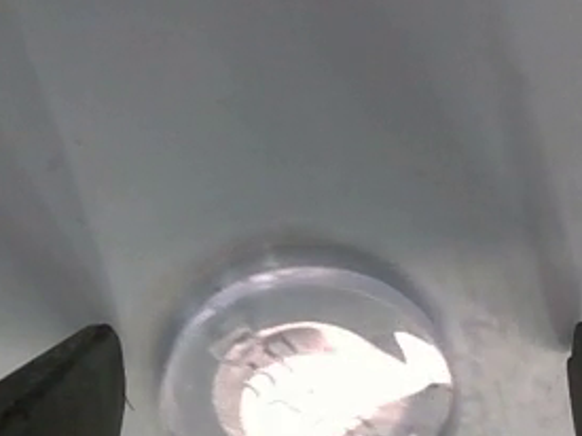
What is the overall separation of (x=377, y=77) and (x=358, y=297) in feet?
0.121

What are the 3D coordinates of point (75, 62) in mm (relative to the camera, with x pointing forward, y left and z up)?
(134, 31, 22)

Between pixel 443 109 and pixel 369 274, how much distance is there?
0.030m

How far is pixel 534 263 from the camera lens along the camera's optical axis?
0.476 ft

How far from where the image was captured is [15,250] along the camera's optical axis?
148mm

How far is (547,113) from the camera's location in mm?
135

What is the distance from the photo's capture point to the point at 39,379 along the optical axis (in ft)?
0.388

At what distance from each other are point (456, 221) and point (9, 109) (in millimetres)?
70

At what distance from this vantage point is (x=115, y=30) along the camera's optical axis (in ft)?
0.434

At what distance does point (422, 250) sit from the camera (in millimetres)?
145

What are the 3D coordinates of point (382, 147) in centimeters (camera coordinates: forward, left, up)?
(13.8, -1.4, 1.1)

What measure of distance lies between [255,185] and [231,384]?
0.122 feet

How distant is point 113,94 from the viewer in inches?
5.37

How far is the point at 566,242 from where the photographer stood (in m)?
0.143

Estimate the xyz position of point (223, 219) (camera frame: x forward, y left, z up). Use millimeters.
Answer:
(144, 10, 0)

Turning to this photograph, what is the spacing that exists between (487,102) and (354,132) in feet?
0.067

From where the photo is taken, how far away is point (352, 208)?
0.142 m
